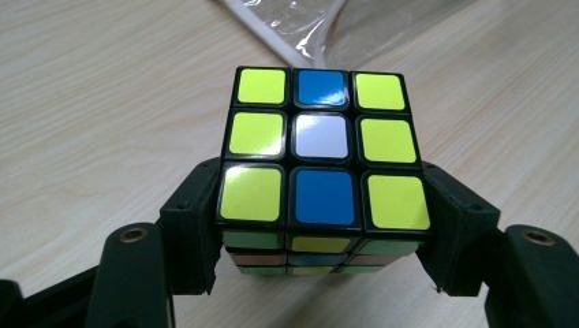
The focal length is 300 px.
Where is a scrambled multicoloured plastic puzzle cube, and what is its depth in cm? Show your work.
Location: (322, 208)
Opposite edges: (221, 170), (421, 170)
Apparent size = 421 - 221 = 200 px
Physical size ≈ 5.0 cm
Depth = focal length * physical size / apparent size = 300 * 5.0 / 200 = 7.5 cm
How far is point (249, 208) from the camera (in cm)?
6.9
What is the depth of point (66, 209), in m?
0.144
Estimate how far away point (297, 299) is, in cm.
12.6
